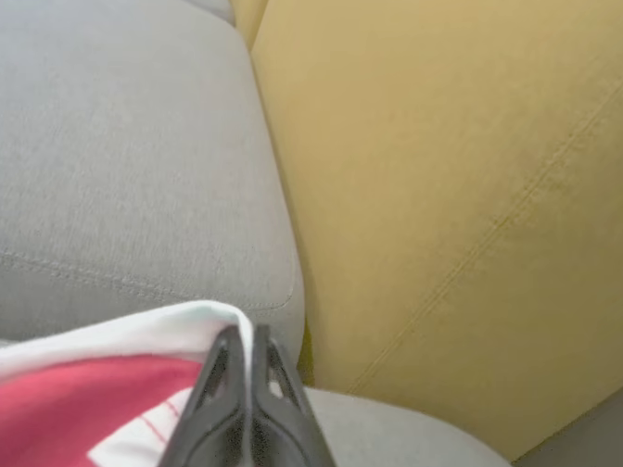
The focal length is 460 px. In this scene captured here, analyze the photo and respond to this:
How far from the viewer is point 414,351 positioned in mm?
424

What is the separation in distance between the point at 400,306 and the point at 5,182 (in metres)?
0.35

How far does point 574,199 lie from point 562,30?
119mm

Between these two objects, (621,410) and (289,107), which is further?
(289,107)

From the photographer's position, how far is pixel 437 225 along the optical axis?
0.40 meters

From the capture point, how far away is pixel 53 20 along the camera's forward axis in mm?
635

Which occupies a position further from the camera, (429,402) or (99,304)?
(429,402)

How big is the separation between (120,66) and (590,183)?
0.54 meters

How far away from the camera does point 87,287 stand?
33.4 cm

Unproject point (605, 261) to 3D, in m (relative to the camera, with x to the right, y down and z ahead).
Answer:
(0.218, 0.023, 0.373)

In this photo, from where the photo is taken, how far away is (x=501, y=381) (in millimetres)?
444

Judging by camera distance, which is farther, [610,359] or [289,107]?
[289,107]

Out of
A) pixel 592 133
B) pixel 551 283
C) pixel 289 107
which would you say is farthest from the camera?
pixel 289 107

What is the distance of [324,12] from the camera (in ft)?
2.63

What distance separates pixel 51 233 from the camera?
33.5 centimetres

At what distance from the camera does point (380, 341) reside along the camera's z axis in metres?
0.43

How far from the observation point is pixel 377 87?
0.55 metres

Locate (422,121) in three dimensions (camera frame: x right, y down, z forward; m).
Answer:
(0.097, -0.098, 0.451)

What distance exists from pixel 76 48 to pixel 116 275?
0.39m

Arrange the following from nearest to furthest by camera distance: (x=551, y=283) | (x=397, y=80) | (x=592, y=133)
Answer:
(x=592, y=133), (x=551, y=283), (x=397, y=80)

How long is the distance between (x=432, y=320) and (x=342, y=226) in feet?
0.51

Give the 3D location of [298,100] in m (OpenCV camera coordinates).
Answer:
(-0.023, -0.210, 0.775)

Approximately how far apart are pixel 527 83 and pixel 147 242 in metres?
0.31
